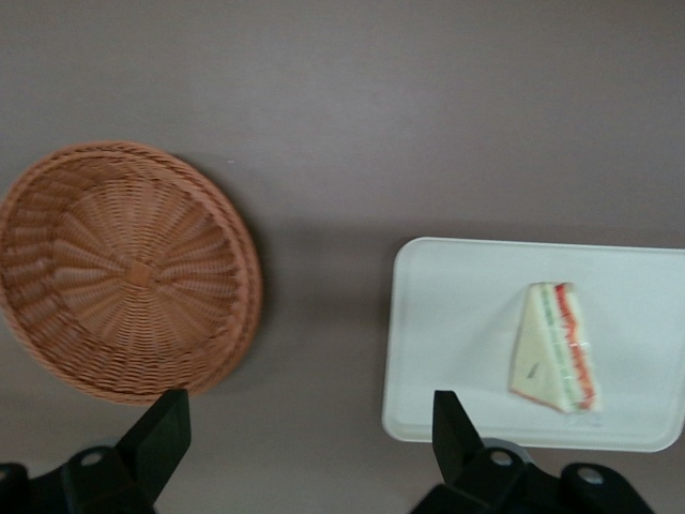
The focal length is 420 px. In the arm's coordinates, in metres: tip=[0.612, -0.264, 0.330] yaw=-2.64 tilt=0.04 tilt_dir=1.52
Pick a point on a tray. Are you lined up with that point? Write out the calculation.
Tray: pixel (457, 288)
Going straight down, the gripper lands at: (339, 250)
Error right in the picture ≈ 0.139 m
Error up in the picture ≈ -0.046 m
Picture right, in the arm's axes = (cos(yaw), sin(yaw)) = (cos(-2.64), sin(-2.64)) = (-0.877, -0.481)
Picture up, in the arm's axes = (-sin(yaw), cos(yaw)) = (0.481, -0.877)
Move = error right × picture right + error up × picture up = 0.139 × (-0.877, -0.481) + (-0.046) × (0.481, -0.877) = (-0.144, -0.027) m
New position = tip + move = (0.612, -0.264) + (-0.144, -0.027) = (0.468, -0.291) m
Length of the move = √((-0.144)² + (-0.027)²) = 0.147 m
Lined up (within 0.02 m)? 0.147 ≥ 0.02, so no
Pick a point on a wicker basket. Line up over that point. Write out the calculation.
Wicker basket: pixel (132, 278)
Going straight down, the gripper lands at: (339, 250)
Error right in the picture ≈ -0.243 m
Error up in the picture ≈ -0.029 m
Picture right, in the arm's axes = (cos(yaw), sin(yaw)) = (cos(-2.64), sin(-2.64)) = (-0.877, -0.481)
Picture up, in the arm's axes = (-sin(yaw), cos(yaw)) = (0.481, -0.877)
Move = error right × picture right + error up × picture up = -0.243 × (-0.877, -0.481) + (-0.029) × (0.481, -0.877) = (0.199, 0.142) m
New position = tip + move = (0.612, -0.264) + (0.199, 0.142) = (0.811, -0.122) m
Length of the move = √(0.199² + 0.142²) = 0.244 m
Lined up before moving (within 0.02 m)? 0.244 ≥ 0.02, so no
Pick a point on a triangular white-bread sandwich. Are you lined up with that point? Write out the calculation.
Triangular white-bread sandwich: pixel (552, 374)
Going straight down, the gripper lands at: (339, 250)
Error right in the picture ≈ 0.223 m
Error up in the picture ≈ -0.119 m
Picture right, in the arm's axes = (cos(yaw), sin(yaw)) = (cos(-2.64), sin(-2.64)) = (-0.877, -0.481)
Picture up, in the arm's axes = (-sin(yaw), cos(yaw)) = (0.481, -0.877)
Move = error right × picture right + error up × picture up = 0.223 × (-0.877, -0.481) + (-0.119) × (0.481, -0.877) = (-0.253, -0.003) m
New position = tip + move = (0.612, -0.264) + (-0.253, -0.003) = (0.359, -0.267) m
Length of the move = √((-0.253)² + (-0.003)²) = 0.253 m
Lined up (within 0.02 m)? 0.253 ≥ 0.02, so no
